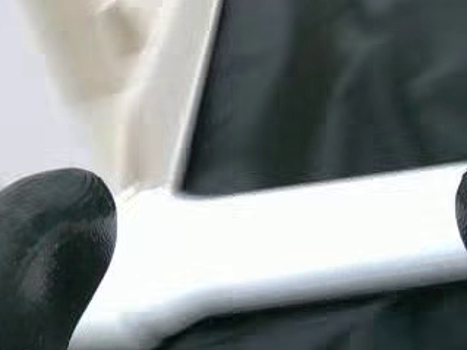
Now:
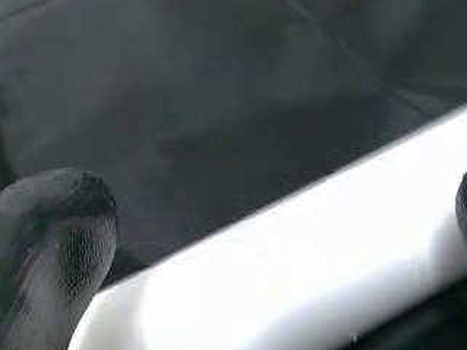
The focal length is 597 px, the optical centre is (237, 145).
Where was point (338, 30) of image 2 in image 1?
out of view
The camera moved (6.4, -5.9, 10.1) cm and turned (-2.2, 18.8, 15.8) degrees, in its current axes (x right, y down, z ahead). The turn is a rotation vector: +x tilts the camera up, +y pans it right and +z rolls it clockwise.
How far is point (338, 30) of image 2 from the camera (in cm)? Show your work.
In image 1: out of view, so can't triangulate
Depth by eye: about 22.0 cm
